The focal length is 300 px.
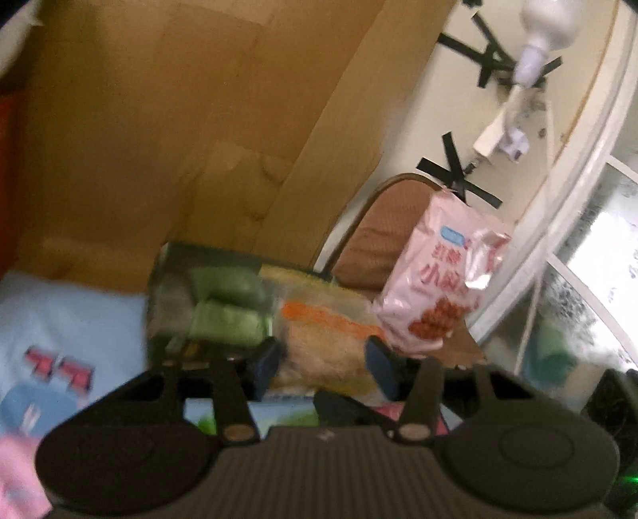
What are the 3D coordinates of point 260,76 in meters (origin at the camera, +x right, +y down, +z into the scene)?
(-0.060, -0.181, 0.224)

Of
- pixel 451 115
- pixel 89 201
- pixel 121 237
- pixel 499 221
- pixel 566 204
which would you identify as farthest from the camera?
pixel 566 204

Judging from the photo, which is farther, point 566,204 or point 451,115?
point 566,204

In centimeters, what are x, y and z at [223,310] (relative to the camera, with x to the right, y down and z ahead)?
(-8.2, 2.8, 22.5)

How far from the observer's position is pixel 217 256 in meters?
0.28

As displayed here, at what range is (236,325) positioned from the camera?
0.22 meters

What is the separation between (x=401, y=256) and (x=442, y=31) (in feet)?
1.00

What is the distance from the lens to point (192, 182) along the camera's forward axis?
10.78 inches

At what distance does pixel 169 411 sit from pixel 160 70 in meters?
0.27

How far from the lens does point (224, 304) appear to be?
23.1cm

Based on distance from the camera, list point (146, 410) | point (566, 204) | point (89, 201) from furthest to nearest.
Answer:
point (566, 204) → point (89, 201) → point (146, 410)

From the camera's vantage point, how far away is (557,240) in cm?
48.8

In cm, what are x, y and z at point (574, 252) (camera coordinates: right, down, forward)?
(52.2, -4.6, 46.2)

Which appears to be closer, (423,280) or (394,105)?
(394,105)

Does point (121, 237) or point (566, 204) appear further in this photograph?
point (566, 204)

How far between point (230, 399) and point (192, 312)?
152 millimetres

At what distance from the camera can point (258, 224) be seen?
1.117 ft

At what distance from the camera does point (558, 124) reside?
39.8 centimetres

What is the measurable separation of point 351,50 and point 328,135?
0.09 metres

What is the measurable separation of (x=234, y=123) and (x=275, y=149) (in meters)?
0.05

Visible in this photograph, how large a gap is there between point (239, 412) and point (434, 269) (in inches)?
13.03

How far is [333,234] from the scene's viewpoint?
39.0 centimetres

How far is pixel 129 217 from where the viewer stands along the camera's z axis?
267 millimetres
